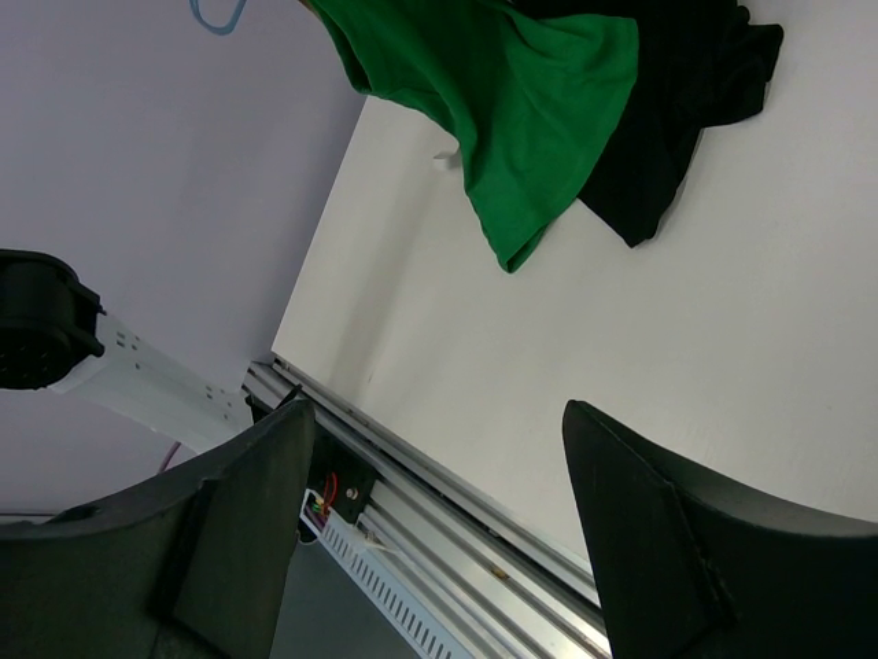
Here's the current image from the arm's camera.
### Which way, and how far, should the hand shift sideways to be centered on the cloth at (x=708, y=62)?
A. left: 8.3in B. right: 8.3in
B

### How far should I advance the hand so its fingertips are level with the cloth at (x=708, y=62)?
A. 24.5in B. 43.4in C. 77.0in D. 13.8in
D

